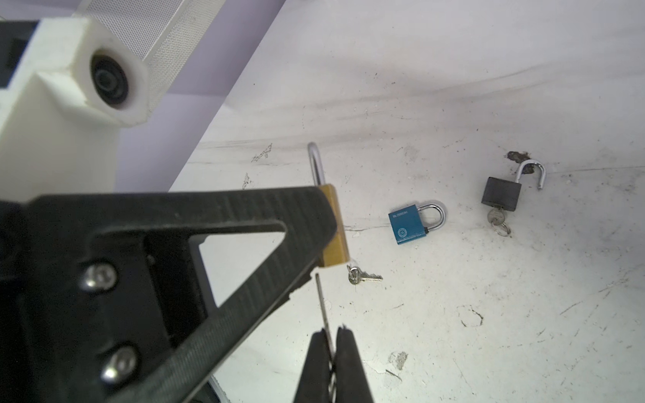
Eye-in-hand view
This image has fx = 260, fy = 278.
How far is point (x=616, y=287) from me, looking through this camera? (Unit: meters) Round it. 0.22 m
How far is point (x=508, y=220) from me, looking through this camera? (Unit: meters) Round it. 0.27 m
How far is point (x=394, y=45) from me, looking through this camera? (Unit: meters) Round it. 0.40 m
